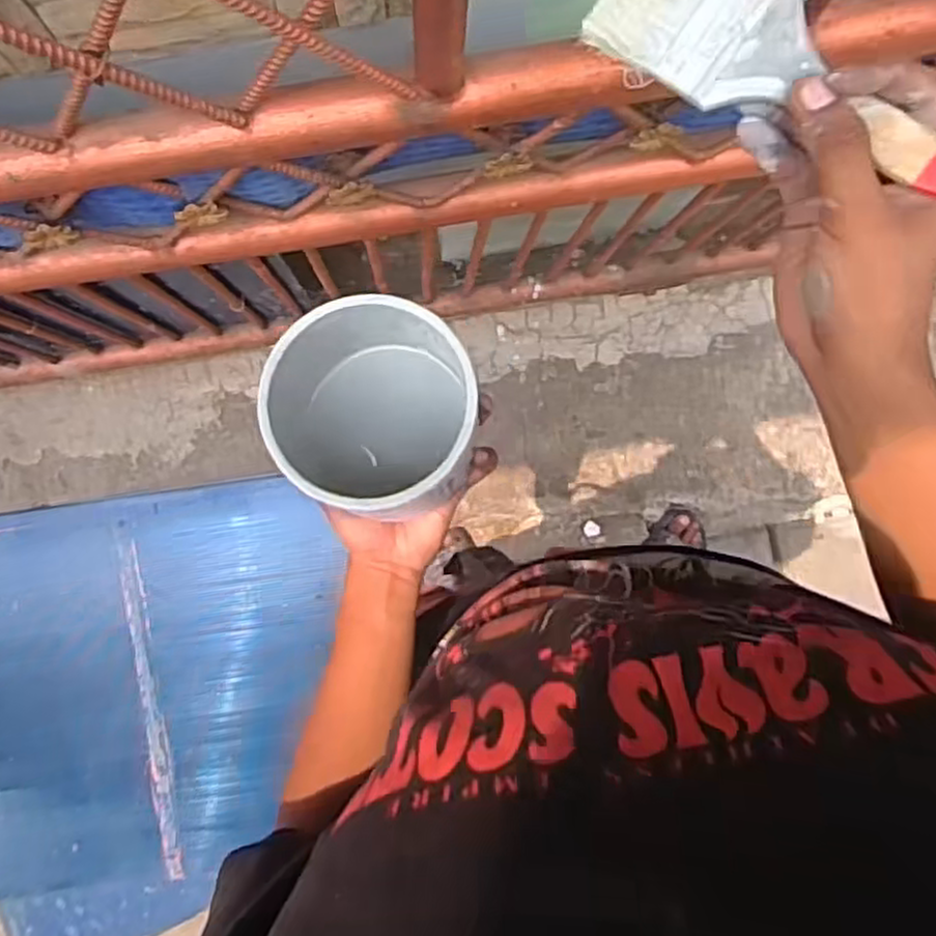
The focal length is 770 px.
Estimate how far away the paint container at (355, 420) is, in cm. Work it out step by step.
Endpoints: (370, 293), (370, 518)
Real size: about 14.7 cm
Size in the image = 518 - 293 = 225 px
Depth = focal length * real size / size in the image = 770 * 14.7 / 225 = 50.3 cm
